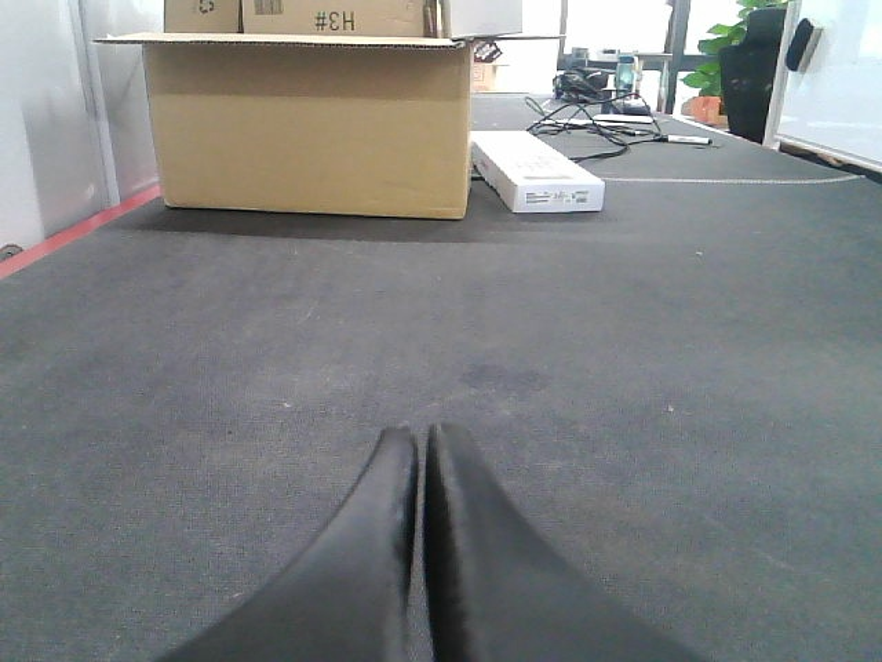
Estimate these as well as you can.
Prompt: Determine whether the cardboard box at pixel (x=273, y=123) is narrower than 100 mm.
Response: no

